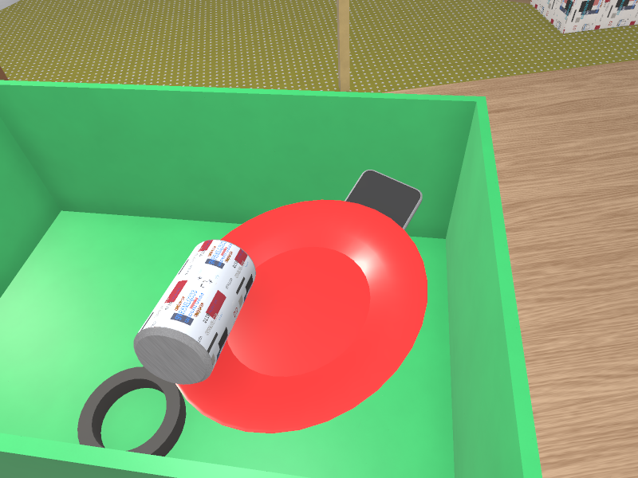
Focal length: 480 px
Question: need distance the can at [196, 314] to the plate at [315, 317]
A rough figure will do. Reply in plain English.
Answer: Between the can at [196, 314] and the plate at [315, 317], the distance is 11 centimeters.

Question: From this vantage point, how far off is the plate at [315, 317]? A rough figure will do. Reply in plain English.
Answer: In this image, the depth of the plate at [315, 317] is roughly 44 centimeters.

Question: Identify whichever of the spot at pixel [502, 68] and the can at [196, 314] lies farther from the camera. Reply in plain English.
Answer: Comparing how far the spot at pixel [502, 68] and the can at [196, 314] are from the camera, the farther is the spot at pixel [502, 68].

